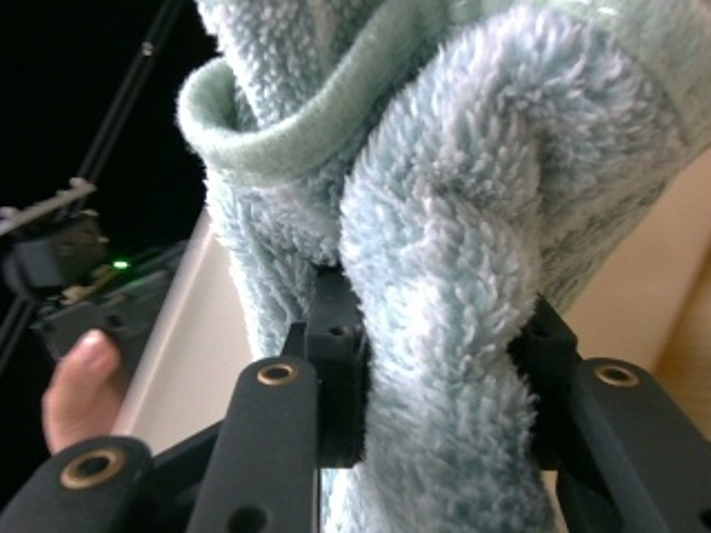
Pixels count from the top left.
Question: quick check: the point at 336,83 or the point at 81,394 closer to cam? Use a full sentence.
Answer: Measured from the camera, the closer of the point at 336,83 and the point at 81,394 is the point at 336,83.

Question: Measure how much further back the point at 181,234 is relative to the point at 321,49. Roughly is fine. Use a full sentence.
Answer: The point at 181,234 is more remote from the camera than the point at 321,49 by 1.27 m.

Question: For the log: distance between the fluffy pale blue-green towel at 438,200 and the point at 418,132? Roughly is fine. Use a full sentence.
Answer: distance from the fluffy pale blue-green towel at 438,200 to the point at 418,132 is roughly 0.01 m

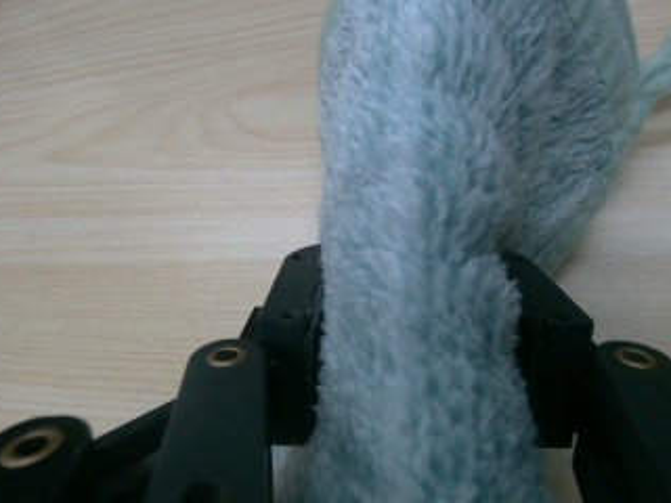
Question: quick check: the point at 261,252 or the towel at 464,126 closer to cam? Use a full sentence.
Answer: Measured from the camera, the closer of the point at 261,252 and the towel at 464,126 is the towel at 464,126.

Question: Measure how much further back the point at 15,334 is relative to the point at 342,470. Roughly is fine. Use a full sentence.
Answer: The point at 15,334 is more remote from the camera than the point at 342,470 by 0.11 m.

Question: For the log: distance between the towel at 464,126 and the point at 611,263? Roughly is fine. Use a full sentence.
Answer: distance from the towel at 464,126 to the point at 611,263 is roughly 0.07 m

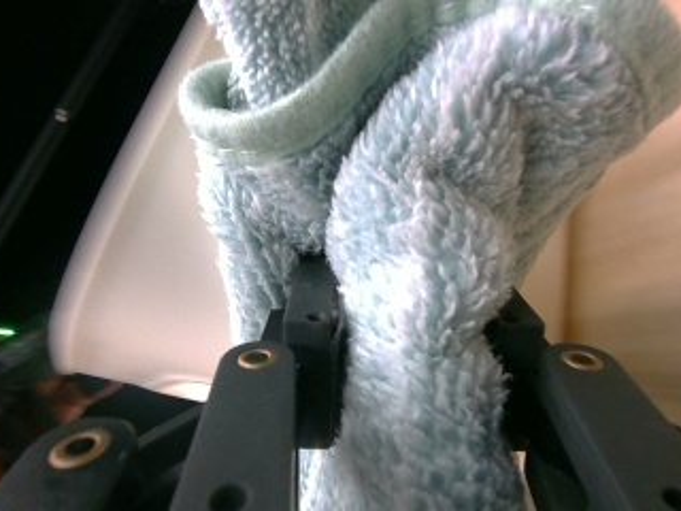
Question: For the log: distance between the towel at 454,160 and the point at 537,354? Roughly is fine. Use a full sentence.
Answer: distance from the towel at 454,160 to the point at 537,354 is roughly 0.03 m

